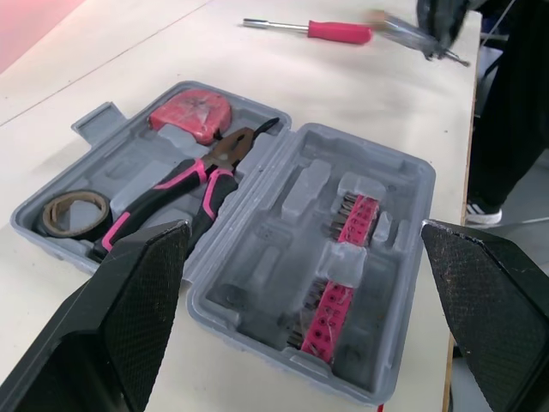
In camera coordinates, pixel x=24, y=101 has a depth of 0.313 m.
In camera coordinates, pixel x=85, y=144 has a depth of 0.285 m.
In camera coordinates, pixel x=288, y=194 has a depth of 0.254 m.
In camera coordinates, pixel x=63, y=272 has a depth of 0.208 m.
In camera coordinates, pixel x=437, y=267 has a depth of 0.095 m.
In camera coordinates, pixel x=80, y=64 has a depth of 0.363 m.
